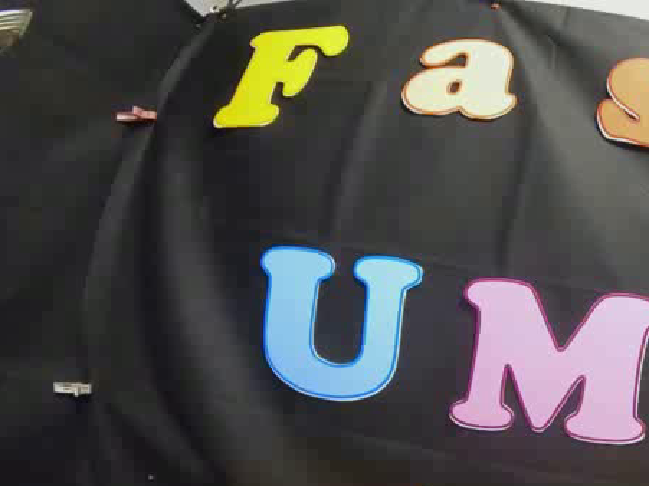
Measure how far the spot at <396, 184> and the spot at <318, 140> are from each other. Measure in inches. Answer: 8.8 inches.
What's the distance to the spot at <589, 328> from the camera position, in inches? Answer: 27.1 inches.
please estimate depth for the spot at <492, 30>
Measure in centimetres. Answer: 95.0 centimetres.
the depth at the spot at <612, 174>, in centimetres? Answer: 75.3 centimetres.
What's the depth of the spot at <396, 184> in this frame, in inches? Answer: 35.7 inches.
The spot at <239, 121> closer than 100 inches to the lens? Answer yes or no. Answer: Yes.
